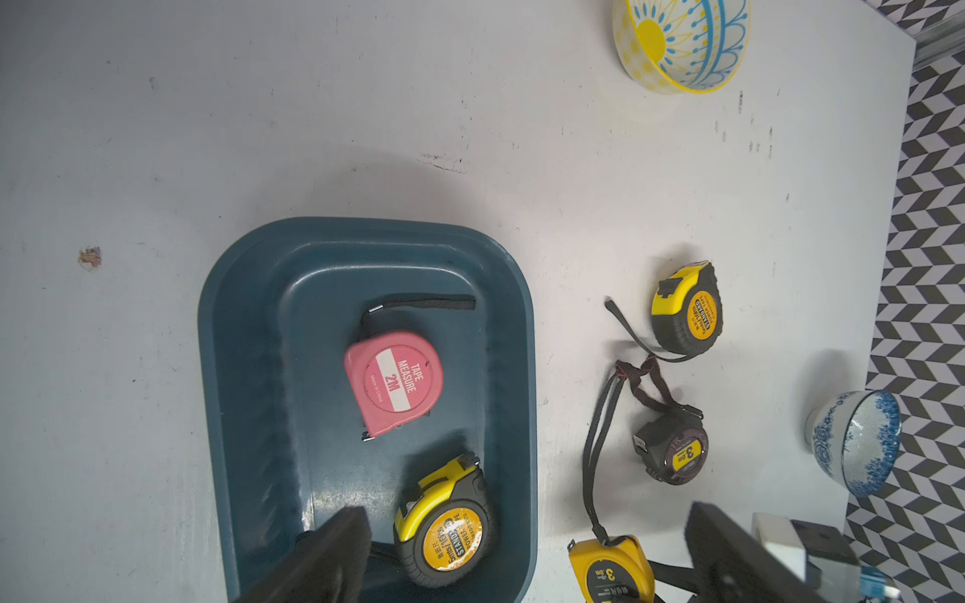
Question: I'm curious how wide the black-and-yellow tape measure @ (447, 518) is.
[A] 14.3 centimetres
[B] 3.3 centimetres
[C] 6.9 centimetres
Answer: C

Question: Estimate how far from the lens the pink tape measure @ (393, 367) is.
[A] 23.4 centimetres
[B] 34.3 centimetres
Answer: A

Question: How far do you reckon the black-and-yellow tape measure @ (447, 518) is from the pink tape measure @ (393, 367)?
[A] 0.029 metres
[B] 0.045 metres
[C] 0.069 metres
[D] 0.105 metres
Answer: D

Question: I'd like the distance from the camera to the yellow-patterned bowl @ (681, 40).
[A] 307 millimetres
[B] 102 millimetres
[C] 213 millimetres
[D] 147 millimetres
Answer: A

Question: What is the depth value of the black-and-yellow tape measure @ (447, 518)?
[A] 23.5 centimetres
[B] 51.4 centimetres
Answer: A

